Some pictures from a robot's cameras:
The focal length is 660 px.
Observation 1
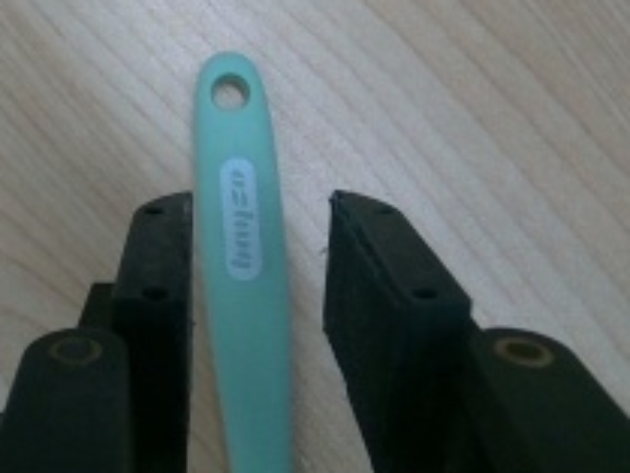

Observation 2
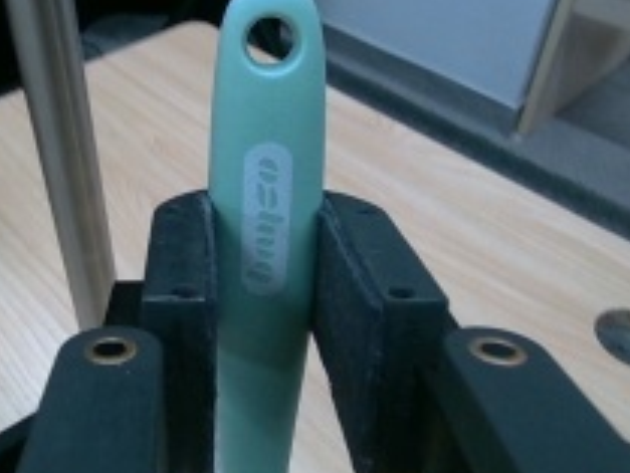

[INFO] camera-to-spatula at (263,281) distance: 10.5 centimeters
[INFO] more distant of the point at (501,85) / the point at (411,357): the point at (501,85)
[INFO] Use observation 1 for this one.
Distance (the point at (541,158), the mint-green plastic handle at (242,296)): 7.1 centimeters
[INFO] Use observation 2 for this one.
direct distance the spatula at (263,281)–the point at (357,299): 2.6 centimeters
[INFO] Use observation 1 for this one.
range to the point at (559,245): 15.1 centimeters
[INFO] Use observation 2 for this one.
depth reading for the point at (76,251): 22.3 centimeters
